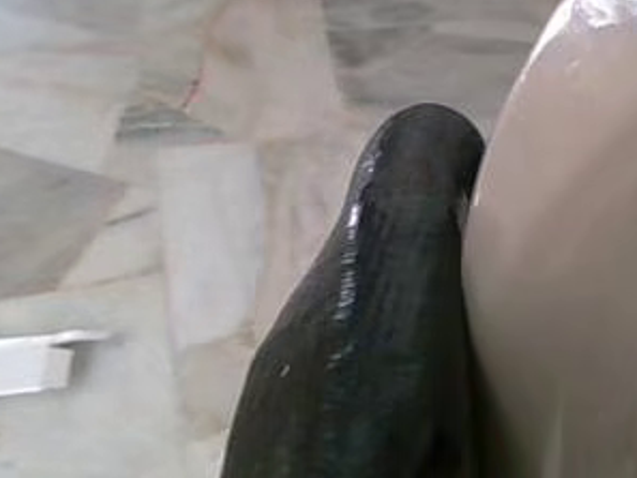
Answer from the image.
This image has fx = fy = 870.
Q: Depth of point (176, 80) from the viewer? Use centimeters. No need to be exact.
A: I'd estimate 134 cm.
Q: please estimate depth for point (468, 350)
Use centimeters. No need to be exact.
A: Estimated at 7 cm.
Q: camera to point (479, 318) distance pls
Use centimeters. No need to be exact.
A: Approximately 6 cm.
